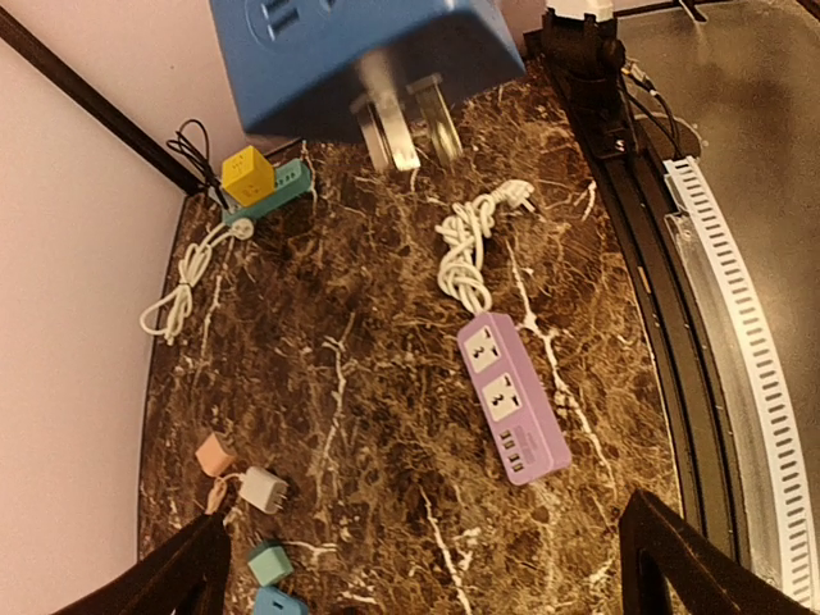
side offset from the fingertips to the blue plug adapter seen at (320,69) ... Left by 0.02 metres.
gripper advance needed to reach the purple power strip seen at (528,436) ... 0.21 metres.
approach-axis distance from fingertips to the blue plug adapter seen at (320,69) ... 0.03 metres.
in-hand camera vertical offset from the gripper's centerline to the blue plug adapter seen at (320,69) ... Up by 0.10 metres.
